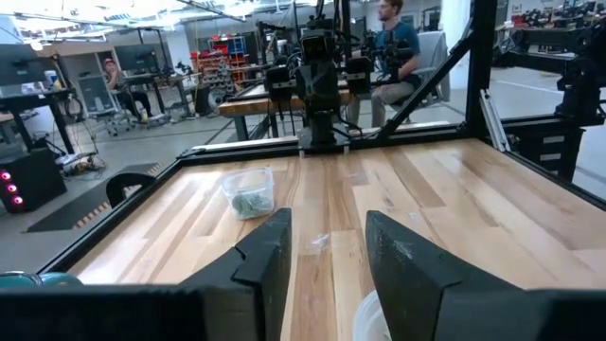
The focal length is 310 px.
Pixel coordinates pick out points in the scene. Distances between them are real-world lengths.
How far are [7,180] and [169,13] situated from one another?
3.00m

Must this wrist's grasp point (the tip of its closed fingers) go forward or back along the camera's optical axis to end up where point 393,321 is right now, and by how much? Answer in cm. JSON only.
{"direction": "back", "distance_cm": 2.7}

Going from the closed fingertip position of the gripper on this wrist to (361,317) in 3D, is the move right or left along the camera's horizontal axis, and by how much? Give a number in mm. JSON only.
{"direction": "right", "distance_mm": 33}

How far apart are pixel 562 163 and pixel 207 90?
4697 mm

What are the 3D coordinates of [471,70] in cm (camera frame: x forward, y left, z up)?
(67.4, -36.7, 22.8)

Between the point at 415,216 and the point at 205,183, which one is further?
the point at 205,183

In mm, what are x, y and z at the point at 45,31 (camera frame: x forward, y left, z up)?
(4088, 3498, 1911)

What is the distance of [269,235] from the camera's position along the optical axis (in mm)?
84

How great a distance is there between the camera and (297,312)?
30.8 centimetres

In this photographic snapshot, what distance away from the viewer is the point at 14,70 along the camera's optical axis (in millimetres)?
3275

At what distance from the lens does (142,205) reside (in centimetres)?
59.7

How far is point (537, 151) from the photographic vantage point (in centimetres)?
71.5

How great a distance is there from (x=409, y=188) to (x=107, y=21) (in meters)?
5.19

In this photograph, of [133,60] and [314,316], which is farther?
[133,60]

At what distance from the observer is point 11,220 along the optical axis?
2642mm

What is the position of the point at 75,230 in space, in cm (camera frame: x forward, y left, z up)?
(231.3, 175.6, -43.5)

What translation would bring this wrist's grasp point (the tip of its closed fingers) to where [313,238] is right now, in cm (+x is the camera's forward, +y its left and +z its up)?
(31.7, -0.1, -7.1)

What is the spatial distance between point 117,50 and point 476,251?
5.40 metres

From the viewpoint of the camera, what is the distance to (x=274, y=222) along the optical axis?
0.10m

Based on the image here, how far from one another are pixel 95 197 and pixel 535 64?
3.37m

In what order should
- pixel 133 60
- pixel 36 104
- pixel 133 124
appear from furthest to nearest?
pixel 133 124 → pixel 133 60 → pixel 36 104

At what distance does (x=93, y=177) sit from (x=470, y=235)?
13.056 feet

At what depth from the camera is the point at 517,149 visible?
0.71 metres

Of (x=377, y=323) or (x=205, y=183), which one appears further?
(x=205, y=183)

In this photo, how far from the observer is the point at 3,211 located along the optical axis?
2.85 m

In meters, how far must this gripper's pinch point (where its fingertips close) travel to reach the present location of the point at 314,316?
0.23

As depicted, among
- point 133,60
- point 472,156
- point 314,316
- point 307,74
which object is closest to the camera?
point 314,316
